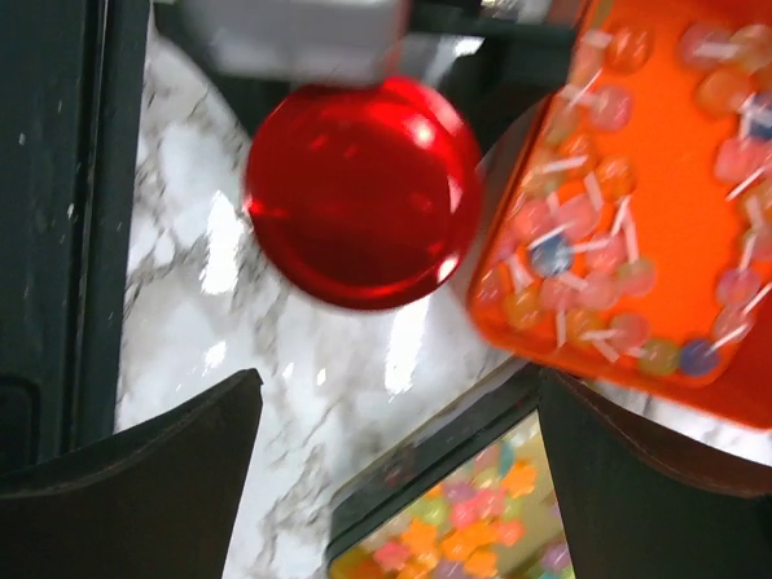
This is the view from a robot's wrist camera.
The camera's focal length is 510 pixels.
Looking at this frame, how far are the fingertips from the red lid? Reply in plain English.
Answer:
Looks like 57 mm.
In the approach direction, what's the distance between the fingertips and the orange tray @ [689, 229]? Reply in plain English.
Answer:
132 mm from the fingertips.
Could you work out how far sideways the hand needs to shift to line up with the orange tray? Reply in plain English.
Answer:
For the orange tray: 156 mm to the right.
